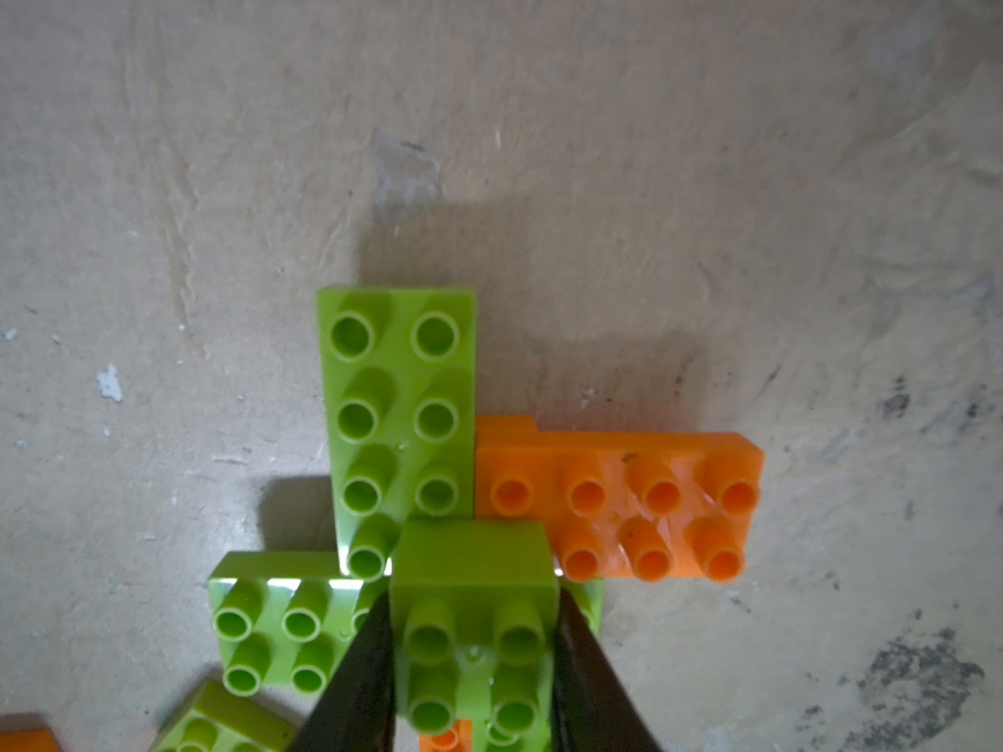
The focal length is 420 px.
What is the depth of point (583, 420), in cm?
11.3
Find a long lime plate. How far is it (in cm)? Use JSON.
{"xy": [399, 417], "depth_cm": 8.8}
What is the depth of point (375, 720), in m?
0.072
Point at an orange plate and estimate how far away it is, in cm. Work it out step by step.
Position in the image: (615, 501)
Opposite edges: (476, 492), (752, 515)
Apparent size = √((752 − 476)² + (515 − 492)²) = 277 px
Actual size ≈ 6.4 cm
Distance from the camera = focal length × actual size ÷ apparent size = 420 × 6.4 ÷ 277 = 9.7 cm
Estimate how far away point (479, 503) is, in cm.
9.4
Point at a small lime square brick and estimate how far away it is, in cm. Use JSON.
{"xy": [473, 625], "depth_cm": 8.0}
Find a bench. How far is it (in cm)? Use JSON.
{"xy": [63, 195], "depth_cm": 9.1}
